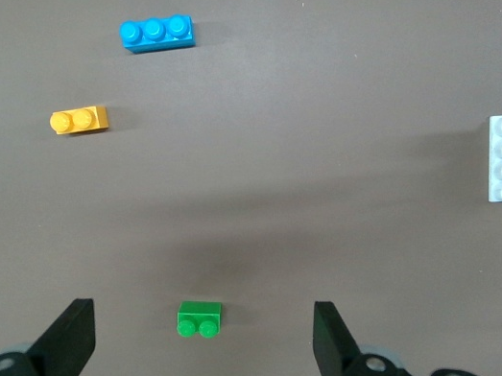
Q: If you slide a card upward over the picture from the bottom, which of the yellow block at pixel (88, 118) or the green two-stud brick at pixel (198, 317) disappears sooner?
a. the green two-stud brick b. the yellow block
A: a
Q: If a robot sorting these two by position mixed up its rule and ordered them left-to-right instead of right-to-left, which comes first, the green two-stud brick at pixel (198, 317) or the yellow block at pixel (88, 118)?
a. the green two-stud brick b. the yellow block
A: b
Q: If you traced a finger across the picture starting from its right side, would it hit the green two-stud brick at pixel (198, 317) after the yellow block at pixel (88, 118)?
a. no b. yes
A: a
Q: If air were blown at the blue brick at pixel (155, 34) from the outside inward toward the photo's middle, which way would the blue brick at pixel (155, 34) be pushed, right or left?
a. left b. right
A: b
